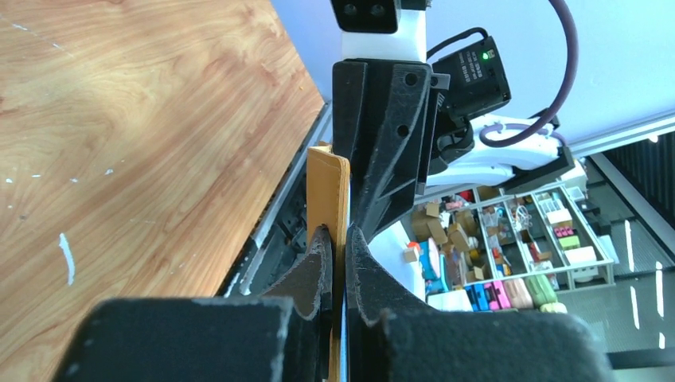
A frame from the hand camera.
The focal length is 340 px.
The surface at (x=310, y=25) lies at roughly 67 centimeters from the camera.
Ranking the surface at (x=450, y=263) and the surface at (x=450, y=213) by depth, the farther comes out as the surface at (x=450, y=213).
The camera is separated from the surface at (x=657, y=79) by 63 centimeters.
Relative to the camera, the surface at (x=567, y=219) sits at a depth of 426 centimeters.
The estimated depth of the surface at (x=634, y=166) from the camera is 430 centimeters.
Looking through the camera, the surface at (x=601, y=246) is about 394 centimeters away.
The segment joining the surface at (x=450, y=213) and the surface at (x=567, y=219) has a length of 142 centimeters.
